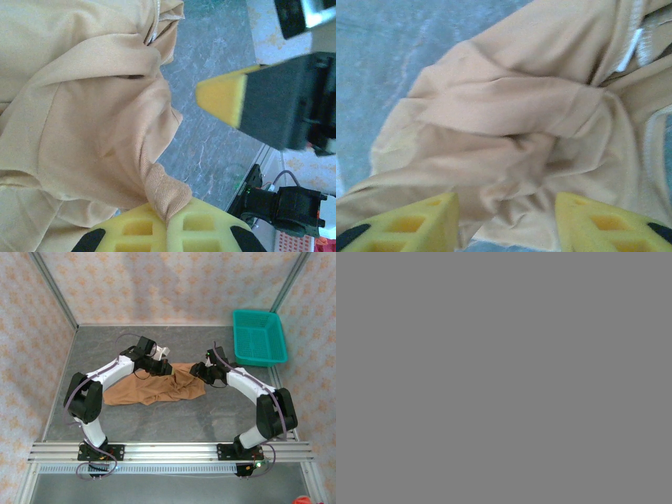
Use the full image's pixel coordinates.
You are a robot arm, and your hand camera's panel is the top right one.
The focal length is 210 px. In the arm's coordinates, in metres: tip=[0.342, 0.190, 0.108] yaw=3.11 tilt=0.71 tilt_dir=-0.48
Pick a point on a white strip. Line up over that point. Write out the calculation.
White strip: at (629, 50)
Spot straight below the gripper: (572, 156)
Gap right in the image ≈ 0.032 m
Gap up in the image ≈ 0.075 m
Image right, in the arm's axes = (cos(yaw), sin(yaw)) = (cos(3.11), sin(3.11)) = (-1.000, 0.032)
Image up, in the arm's axes = (-sin(yaw), cos(yaw)) = (-0.032, -1.000)
Move = gap right × image right + gap up × image up = 0.032 × (-1.000, 0.032) + 0.075 × (-0.032, -1.000) = (-0.034, -0.074) m
New position = tip + move = (0.342, 0.190) + (-0.034, -0.074) = (0.308, 0.116) m
Length of the move = √((-0.034)² + (-0.074)²) = 0.081 m
Lined up already (within 0.02 m)? 0.081 ≥ 0.02, so no
